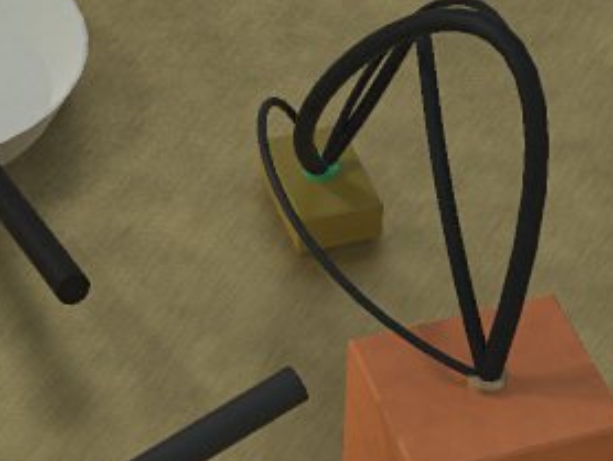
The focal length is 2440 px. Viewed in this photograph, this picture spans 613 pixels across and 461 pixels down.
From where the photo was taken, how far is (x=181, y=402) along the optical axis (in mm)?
1503

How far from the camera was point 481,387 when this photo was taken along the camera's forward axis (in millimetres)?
1354

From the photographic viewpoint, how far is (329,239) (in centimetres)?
159.8

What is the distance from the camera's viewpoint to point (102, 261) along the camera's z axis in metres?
1.592

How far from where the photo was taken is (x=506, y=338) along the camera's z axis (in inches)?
52.88

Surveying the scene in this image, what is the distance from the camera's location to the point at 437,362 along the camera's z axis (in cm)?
137.4
